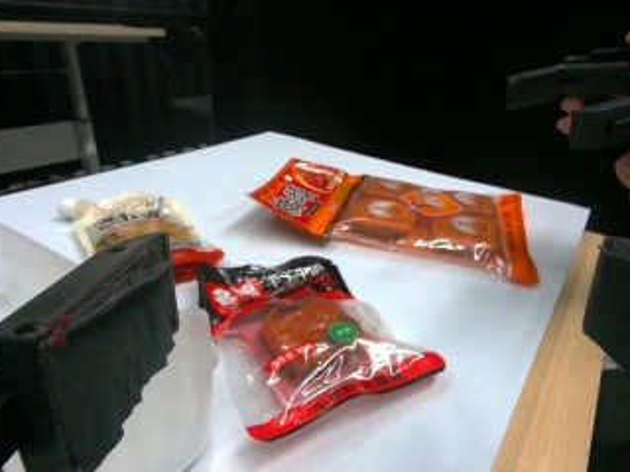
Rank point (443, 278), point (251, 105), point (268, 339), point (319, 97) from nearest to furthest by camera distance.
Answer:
point (268, 339) → point (443, 278) → point (319, 97) → point (251, 105)

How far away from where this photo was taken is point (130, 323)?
75 mm

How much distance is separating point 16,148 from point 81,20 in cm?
72.7

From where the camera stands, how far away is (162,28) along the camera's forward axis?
4.336 feet

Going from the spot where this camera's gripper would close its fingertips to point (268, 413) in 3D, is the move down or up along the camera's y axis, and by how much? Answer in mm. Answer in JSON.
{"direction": "down", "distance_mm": 81}

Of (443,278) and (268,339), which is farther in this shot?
(443,278)

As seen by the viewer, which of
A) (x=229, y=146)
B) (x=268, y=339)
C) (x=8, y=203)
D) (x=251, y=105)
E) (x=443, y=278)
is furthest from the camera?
(x=251, y=105)

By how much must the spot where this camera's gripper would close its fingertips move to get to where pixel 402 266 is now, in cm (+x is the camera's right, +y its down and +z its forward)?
(5.9, 1.8, 24.9)

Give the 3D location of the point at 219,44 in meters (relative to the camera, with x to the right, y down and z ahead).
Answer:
(-0.327, -0.663, 1.495)

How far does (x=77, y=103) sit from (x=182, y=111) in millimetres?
382

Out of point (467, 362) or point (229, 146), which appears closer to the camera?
point (467, 362)

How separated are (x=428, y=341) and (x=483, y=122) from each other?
0.993 metres

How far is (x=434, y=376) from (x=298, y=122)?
138.3 centimetres

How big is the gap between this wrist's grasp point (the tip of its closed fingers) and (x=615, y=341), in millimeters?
55

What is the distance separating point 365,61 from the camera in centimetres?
130.0

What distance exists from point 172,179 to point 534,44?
93.5 cm

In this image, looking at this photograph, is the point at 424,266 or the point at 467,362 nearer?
the point at 467,362

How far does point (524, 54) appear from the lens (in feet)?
3.331

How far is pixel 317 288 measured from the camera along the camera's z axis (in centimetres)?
30.6

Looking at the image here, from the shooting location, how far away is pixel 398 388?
0.743 ft

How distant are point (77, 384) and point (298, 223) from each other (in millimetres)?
327

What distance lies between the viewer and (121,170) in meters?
0.539

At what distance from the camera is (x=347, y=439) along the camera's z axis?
0.209m

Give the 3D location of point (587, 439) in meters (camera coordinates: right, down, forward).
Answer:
(0.155, 0.116, 0.231)

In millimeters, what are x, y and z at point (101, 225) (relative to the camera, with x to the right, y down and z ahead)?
(-182, -9, 376)

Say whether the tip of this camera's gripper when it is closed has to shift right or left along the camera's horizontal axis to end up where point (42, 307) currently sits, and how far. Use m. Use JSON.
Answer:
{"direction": "left", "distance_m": 0.055}

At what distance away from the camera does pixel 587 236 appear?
46.2cm
